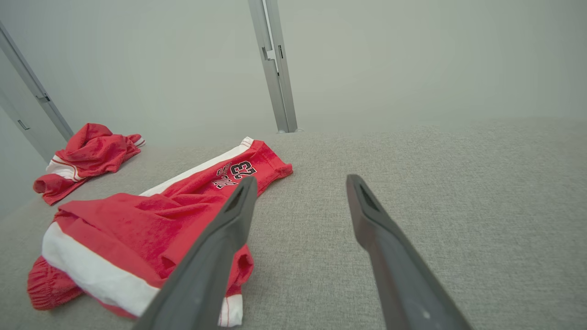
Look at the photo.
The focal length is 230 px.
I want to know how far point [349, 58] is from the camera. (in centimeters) 63.4
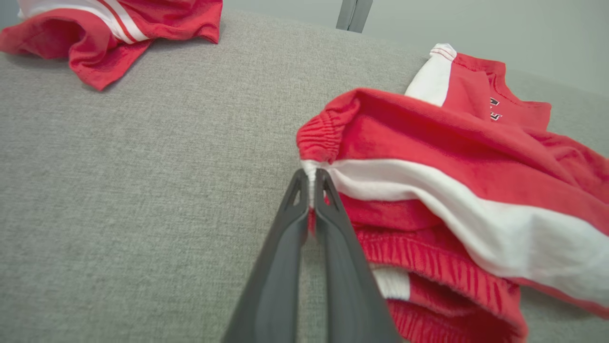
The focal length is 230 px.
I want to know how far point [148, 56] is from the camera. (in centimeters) 19.7
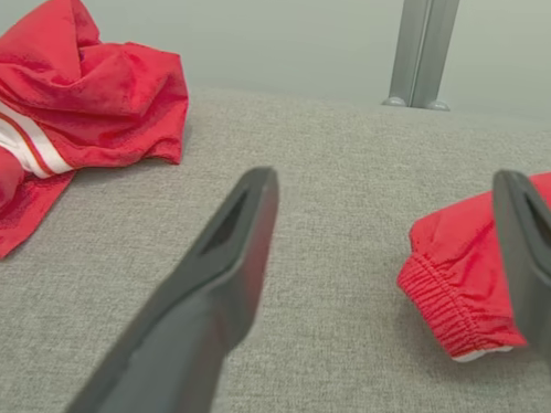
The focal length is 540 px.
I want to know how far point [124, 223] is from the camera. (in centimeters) 30.5
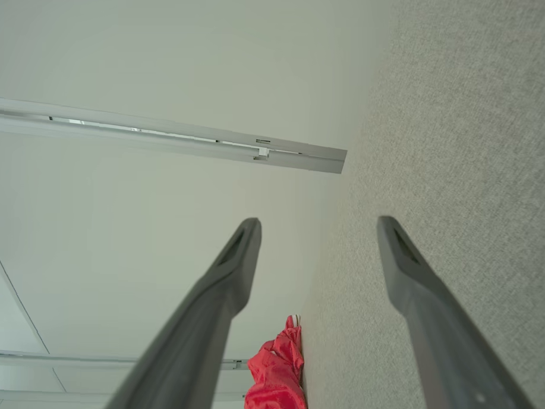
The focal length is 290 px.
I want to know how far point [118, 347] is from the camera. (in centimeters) 121.5
